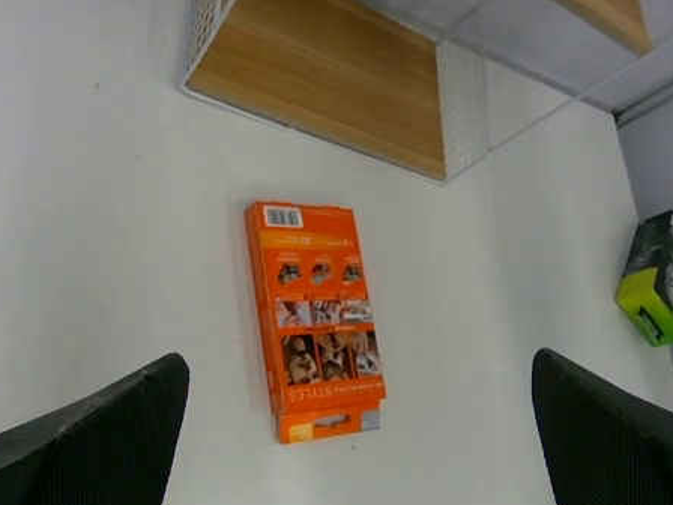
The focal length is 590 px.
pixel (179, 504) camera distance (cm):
40
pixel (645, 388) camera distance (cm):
75
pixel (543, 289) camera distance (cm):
70
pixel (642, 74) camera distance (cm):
91
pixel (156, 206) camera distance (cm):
47
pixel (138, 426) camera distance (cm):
12
